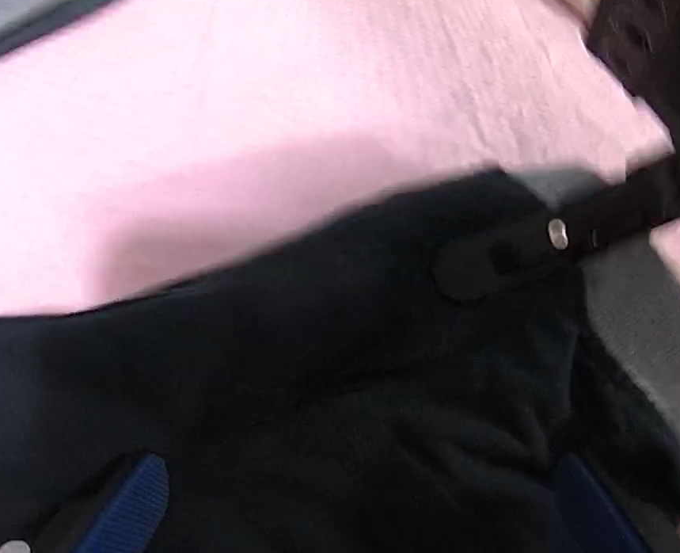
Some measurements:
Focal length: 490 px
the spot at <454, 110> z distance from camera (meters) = 0.264
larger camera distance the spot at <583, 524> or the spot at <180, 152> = spot at <180, 152>
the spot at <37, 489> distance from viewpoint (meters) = 0.104
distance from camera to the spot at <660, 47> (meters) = 0.146
